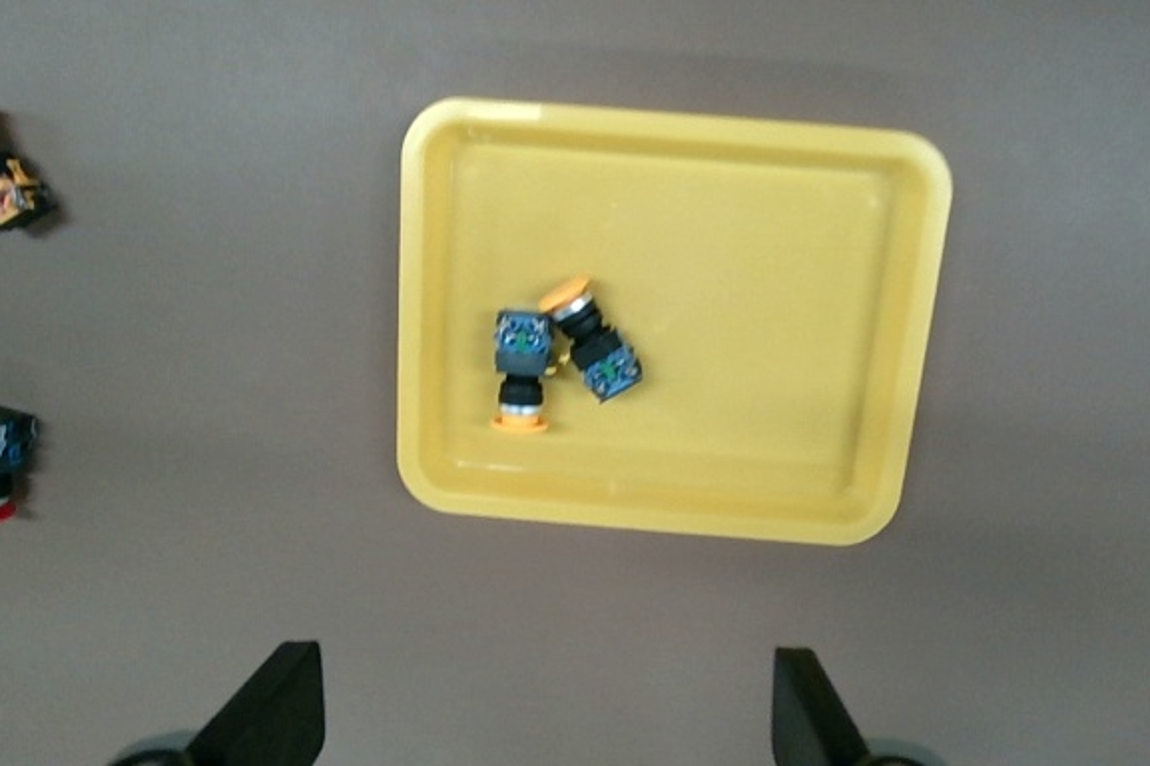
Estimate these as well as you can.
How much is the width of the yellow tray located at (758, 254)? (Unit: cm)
The yellow tray located at (758, 254) is approximately 33.2 cm in width.
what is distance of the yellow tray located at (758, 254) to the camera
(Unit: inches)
Along the camera's viewing axis, the yellow tray located at (758, 254) is 19.8 in out.
